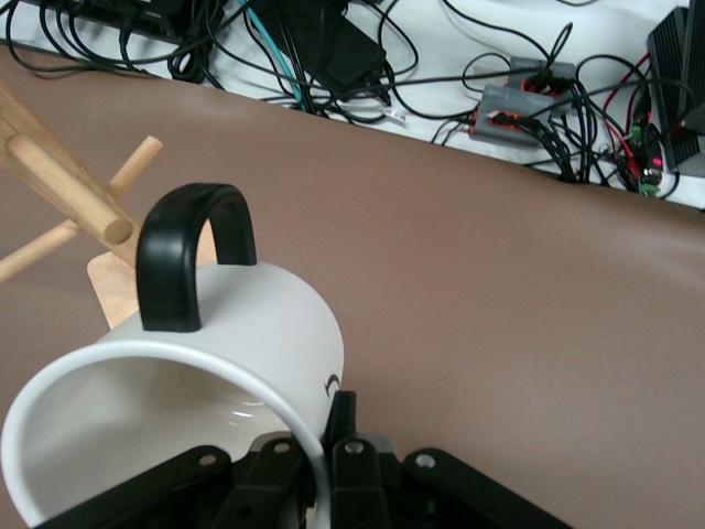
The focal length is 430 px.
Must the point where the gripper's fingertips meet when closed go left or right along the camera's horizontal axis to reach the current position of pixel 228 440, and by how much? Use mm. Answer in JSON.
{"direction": "left", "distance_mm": 46}

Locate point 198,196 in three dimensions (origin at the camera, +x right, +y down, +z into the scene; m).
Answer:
(-0.046, -0.021, 0.125)

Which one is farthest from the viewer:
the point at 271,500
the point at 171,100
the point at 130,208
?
the point at 171,100

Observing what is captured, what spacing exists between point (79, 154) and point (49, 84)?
10.8cm

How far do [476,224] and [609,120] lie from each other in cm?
27.3

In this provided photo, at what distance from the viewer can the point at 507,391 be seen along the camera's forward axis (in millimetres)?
479

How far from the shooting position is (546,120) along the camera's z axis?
55.3cm

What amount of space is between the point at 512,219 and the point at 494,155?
0.322 feet

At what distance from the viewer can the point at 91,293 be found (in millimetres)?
457

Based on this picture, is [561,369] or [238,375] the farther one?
[561,369]

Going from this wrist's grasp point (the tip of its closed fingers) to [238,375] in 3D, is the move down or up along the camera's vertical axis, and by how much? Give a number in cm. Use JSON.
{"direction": "up", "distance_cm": 3.5}

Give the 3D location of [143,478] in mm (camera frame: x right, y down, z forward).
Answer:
(-52, 51, 103)

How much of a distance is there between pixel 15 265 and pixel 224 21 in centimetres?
47.4

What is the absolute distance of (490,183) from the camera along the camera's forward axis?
1.815 feet

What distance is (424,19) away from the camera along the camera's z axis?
62.7 cm

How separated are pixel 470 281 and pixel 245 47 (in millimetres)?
431

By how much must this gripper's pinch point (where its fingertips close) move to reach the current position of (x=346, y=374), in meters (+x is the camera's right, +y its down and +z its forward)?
(0.000, 0.052, 0.300)

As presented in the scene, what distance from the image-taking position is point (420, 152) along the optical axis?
554mm

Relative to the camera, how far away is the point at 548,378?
489 mm

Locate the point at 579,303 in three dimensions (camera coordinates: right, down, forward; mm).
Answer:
(274, 42, 520)

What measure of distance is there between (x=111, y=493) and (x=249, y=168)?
464 mm

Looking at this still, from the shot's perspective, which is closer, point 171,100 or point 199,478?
point 199,478

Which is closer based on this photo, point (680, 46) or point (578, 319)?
point (578, 319)

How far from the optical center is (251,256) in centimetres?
16.7

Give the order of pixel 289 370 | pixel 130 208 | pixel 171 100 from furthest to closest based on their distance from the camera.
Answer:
pixel 171 100 > pixel 130 208 > pixel 289 370

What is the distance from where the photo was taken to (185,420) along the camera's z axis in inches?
7.17

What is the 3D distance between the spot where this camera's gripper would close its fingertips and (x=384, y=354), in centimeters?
31.6
